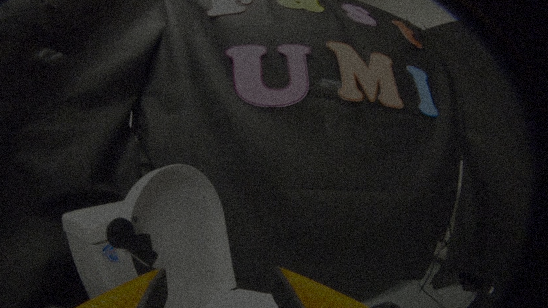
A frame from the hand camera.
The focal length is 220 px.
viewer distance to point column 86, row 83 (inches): 15.4
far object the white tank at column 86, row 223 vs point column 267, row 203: point column 267, row 203
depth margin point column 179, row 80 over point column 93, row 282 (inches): 21.8
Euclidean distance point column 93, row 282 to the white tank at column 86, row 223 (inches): 5.2
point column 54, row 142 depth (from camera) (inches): 11.2
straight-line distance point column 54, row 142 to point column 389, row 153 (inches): 41.3
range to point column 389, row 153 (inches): 30.8
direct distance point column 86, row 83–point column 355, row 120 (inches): 34.8
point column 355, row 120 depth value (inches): 30.8
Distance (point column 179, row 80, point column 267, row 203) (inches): 24.8
